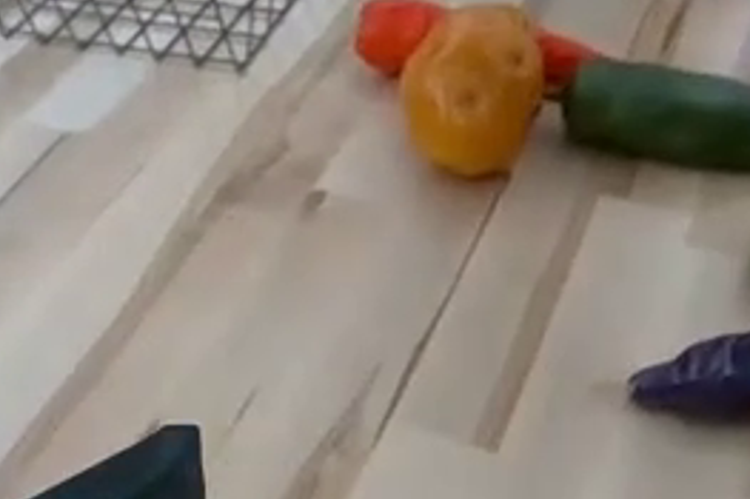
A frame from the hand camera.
Operator: To centre the green cucumber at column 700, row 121 in the shot, which way should the camera pan, left or right?
Robot: right
Operator: One person says the green cucumber is left of the orange tomato at column 471, row 89 in the camera view; another says right. Which word did the correct person use: left or right?
Robot: right
